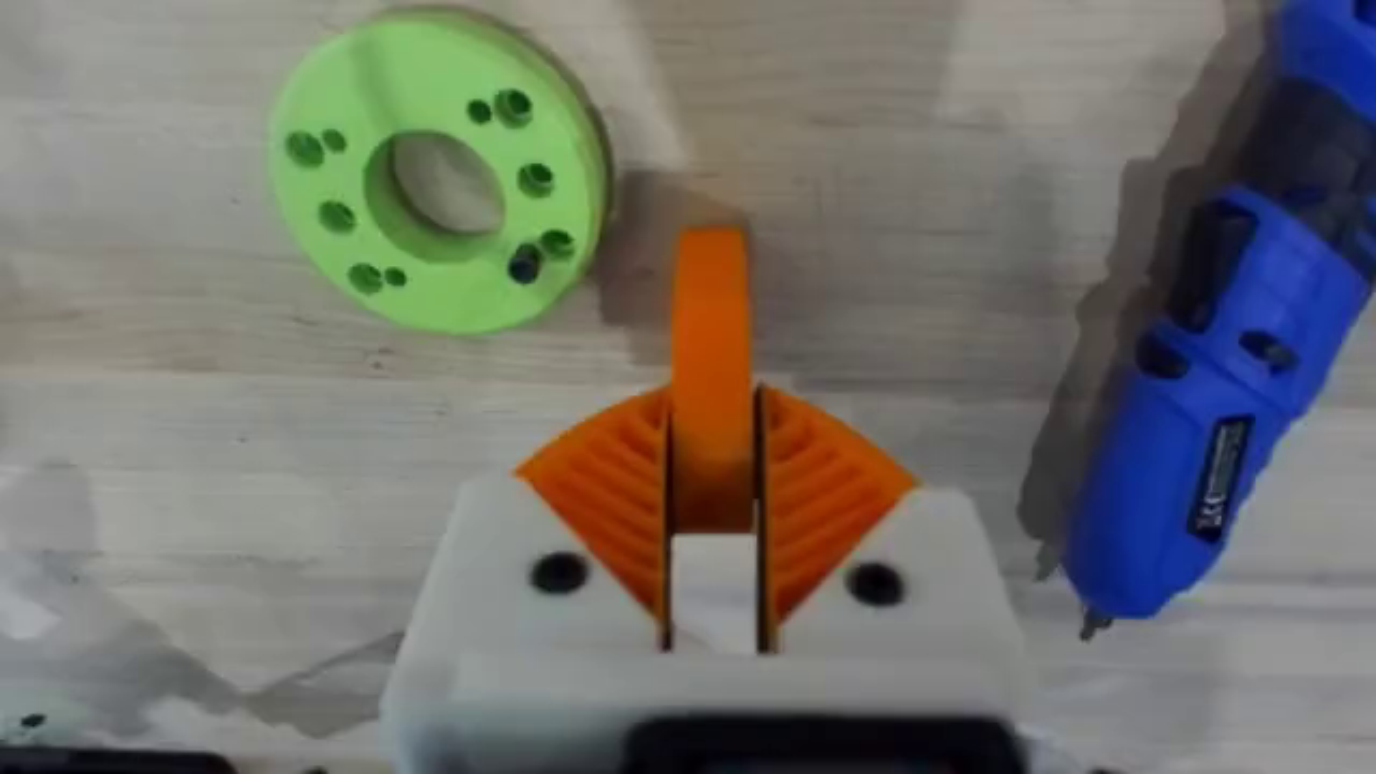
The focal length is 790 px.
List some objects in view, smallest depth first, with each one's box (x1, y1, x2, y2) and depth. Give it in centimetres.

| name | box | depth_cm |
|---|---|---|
| blue electric screwdriver | [1062, 0, 1376, 639] | 20.2 |
| green plastic ring | [271, 11, 608, 333] | 20.2 |
| black screw | [507, 245, 542, 286] | 21.6 |
| black object | [1135, 331, 1189, 381] | 22.7 |

